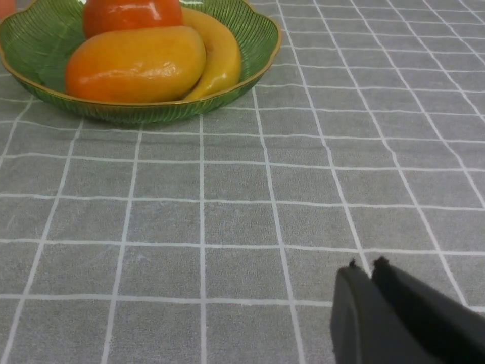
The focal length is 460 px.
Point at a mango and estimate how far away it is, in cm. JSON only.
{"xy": [135, 66], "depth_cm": 33.0}
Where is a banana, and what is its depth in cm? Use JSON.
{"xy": [222, 71], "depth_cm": 37.0}
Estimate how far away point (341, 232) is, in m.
0.293
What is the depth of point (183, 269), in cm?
26.7
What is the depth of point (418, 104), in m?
0.410
